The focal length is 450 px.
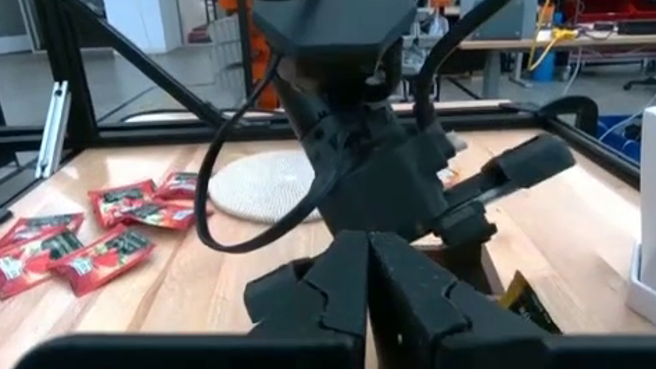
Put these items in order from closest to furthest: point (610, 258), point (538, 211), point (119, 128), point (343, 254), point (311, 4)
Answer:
1. point (343, 254)
2. point (311, 4)
3. point (610, 258)
4. point (538, 211)
5. point (119, 128)

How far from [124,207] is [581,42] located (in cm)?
225.7

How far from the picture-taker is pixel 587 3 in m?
3.385

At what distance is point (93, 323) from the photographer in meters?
0.336

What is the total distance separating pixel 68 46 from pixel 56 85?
2.33 inches

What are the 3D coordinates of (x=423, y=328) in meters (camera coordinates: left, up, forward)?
(-0.014, -0.020, 0.065)

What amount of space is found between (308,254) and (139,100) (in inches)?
155.57

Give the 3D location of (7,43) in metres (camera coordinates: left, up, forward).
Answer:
(3.028, 1.328, 4.128)

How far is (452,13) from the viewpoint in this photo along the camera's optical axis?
229.9cm

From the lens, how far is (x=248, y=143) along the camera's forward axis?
0.708 m

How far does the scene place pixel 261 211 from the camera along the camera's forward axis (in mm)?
482

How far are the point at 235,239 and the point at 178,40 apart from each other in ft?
15.365

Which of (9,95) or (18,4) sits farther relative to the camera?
(18,4)

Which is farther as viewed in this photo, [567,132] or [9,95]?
[9,95]

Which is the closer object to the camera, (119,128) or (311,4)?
(311,4)

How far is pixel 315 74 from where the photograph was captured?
0.654 feet

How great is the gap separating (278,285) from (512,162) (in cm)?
13.9

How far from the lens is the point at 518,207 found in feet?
1.589

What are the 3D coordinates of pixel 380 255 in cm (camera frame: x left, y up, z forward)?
(-1.0, -1.4, 8.9)

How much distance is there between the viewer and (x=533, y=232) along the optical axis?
43.6 centimetres

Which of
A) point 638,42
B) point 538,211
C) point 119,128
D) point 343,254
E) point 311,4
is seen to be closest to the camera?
point 343,254

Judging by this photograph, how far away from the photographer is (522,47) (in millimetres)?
2070

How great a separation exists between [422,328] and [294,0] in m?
0.150
